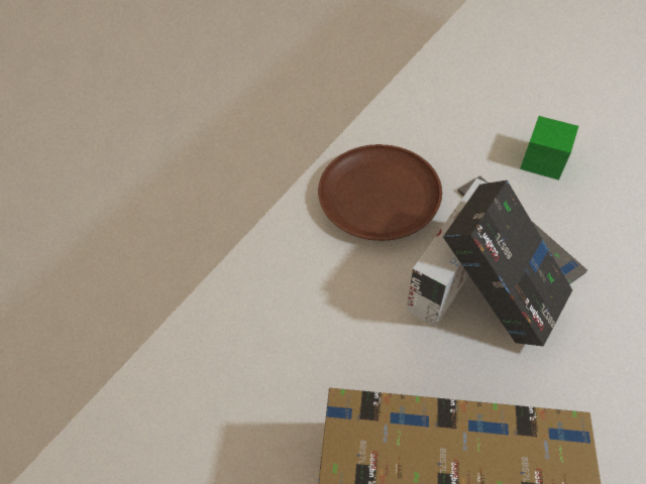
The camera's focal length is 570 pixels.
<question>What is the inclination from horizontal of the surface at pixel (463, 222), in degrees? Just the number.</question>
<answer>42</answer>
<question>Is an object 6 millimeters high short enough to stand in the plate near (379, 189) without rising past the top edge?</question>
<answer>Yes.</answer>
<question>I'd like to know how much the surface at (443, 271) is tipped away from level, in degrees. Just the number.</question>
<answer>0</answer>
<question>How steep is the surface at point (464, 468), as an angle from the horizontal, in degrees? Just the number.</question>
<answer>0</answer>
